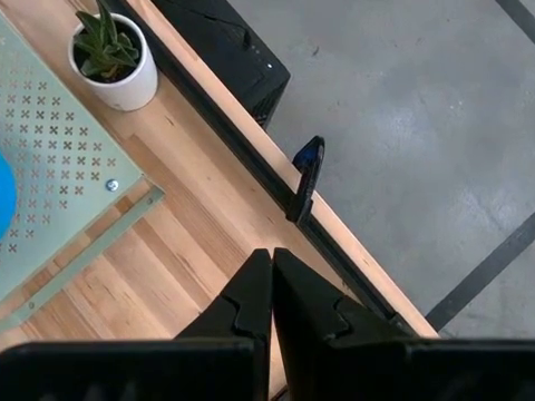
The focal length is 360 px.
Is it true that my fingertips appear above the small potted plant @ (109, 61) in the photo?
No.
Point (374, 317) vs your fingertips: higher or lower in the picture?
In the picture, point (374, 317) appears lower than the fingertips.
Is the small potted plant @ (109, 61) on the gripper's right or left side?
The small potted plant @ (109, 61)? left.
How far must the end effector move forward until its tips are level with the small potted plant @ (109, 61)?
The small potted plant @ (109, 61): 0.276 m.
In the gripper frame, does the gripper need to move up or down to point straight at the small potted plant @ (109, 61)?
You'd move up.
